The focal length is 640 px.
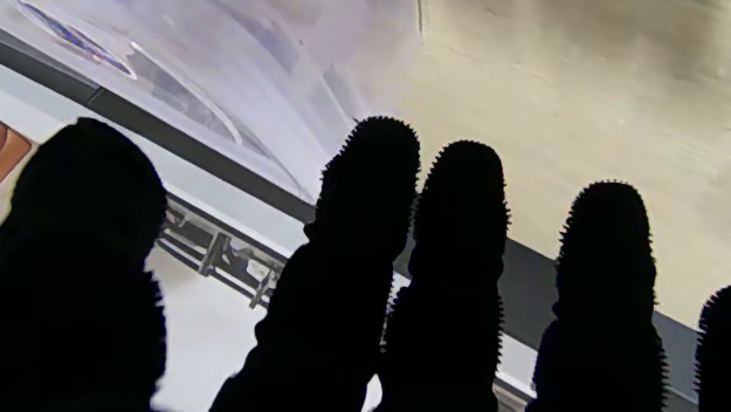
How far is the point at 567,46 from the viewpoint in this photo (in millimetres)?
190

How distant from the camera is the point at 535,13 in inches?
7.22

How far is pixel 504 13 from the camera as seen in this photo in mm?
192

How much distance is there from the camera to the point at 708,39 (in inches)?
6.10

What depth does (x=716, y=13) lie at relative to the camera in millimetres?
145

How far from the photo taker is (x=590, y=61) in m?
0.193

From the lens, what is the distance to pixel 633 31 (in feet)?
0.549
